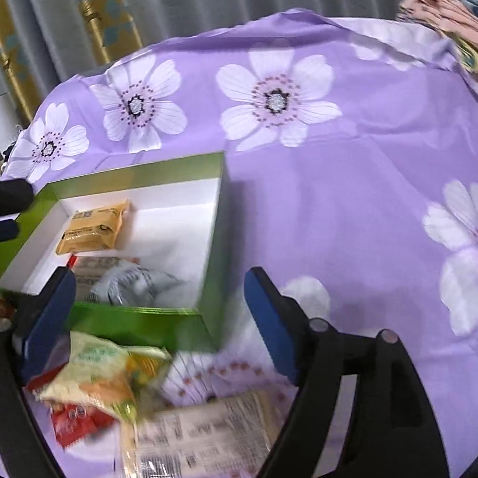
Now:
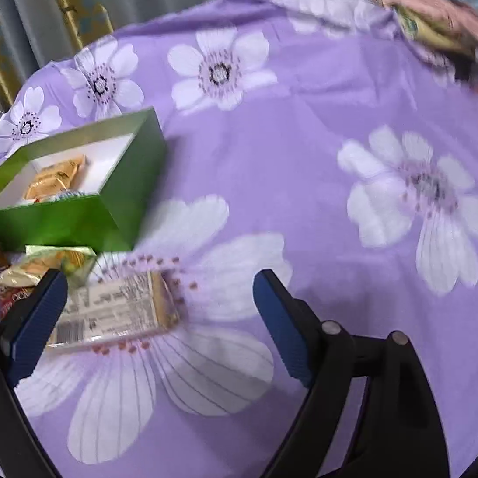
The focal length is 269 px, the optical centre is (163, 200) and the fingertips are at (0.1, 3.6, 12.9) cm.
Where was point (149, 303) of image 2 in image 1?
[262, 436]
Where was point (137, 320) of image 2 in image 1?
[249, 456]
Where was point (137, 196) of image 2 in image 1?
[218, 277]
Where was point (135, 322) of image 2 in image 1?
[247, 458]
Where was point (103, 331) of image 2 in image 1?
[206, 468]
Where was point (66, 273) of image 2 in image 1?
[138, 386]
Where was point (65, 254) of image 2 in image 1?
[136, 364]
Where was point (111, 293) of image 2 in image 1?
[211, 423]
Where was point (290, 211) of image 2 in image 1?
[389, 297]
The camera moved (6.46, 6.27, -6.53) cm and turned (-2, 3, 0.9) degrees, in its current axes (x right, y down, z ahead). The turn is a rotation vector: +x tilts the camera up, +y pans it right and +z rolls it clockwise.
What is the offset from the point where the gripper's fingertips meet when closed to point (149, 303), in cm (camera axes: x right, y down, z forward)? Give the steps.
Same point in image 1: (262, 436)
Lens distortion: too large to triangulate
Depth ≈ 17.8 cm
Right of the camera ≈ -0.9 cm
Down from the camera ≈ 7.2 cm
From the fingertips = (right, down, depth) - fingertips = (-0.9, 7.2, 17.8) - (0.1, 3.6, 12.9) = (-1.0, 3.6, 4.9) cm
Would closing now pinch that exact spot? no
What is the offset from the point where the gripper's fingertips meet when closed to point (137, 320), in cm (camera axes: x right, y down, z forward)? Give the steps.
Same point in image 1: (249, 456)
Lens distortion: too large to triangulate
Depth ≈ 16.9 cm
Right of the camera ≈ -1.7 cm
Down from the camera ≈ 8.2 cm
From the fingertips = (right, down, depth) - fingertips = (-1.7, 8.2, 16.9) - (0.1, 3.6, 12.9) = (-1.8, 4.6, 4.0) cm
Would closing now pinch that exact spot? no
